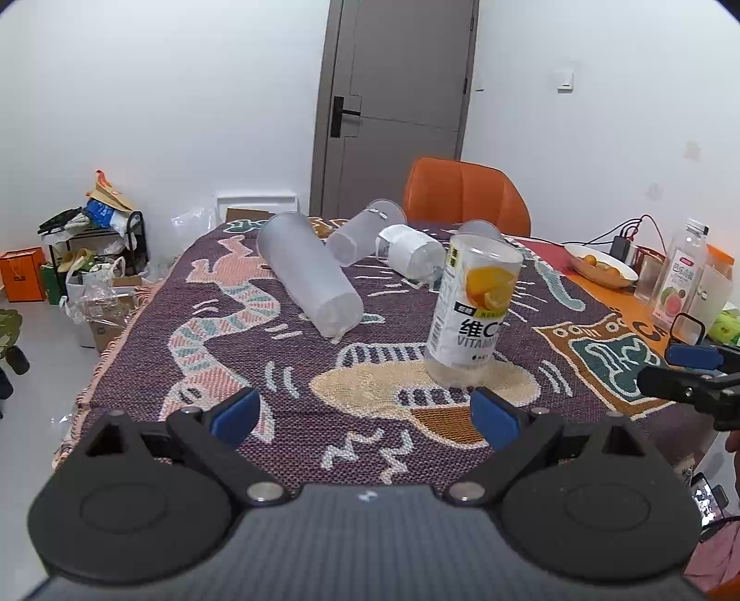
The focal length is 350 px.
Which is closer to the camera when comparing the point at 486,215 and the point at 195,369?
the point at 195,369

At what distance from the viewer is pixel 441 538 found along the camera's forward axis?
47 millimetres

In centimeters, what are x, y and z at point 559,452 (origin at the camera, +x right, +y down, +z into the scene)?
(5.6, 4.2, 8.3)

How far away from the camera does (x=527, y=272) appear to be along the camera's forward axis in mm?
586

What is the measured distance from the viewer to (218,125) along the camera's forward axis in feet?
4.919

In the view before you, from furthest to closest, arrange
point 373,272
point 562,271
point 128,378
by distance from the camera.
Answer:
point 562,271 → point 373,272 → point 128,378

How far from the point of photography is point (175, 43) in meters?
1.171

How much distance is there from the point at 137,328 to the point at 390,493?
0.365m

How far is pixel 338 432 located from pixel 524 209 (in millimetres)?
1054

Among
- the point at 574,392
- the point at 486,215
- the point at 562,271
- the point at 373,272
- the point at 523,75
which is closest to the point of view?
the point at 574,392

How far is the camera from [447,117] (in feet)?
5.718

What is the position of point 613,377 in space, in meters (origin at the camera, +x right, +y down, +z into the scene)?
(0.294, 0.081, 0.329)

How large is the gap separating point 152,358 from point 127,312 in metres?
1.002

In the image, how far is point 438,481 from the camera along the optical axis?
0.699 ft

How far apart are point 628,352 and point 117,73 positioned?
2.283 meters

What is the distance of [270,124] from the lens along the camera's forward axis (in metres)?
1.576

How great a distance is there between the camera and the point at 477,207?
106.3cm

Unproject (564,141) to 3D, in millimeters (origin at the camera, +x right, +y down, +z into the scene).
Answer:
(774, -662, 1080)

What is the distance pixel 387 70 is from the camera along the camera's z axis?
1.539 m

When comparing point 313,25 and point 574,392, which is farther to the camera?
point 313,25

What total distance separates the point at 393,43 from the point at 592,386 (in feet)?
6.288

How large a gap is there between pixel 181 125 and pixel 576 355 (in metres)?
1.929
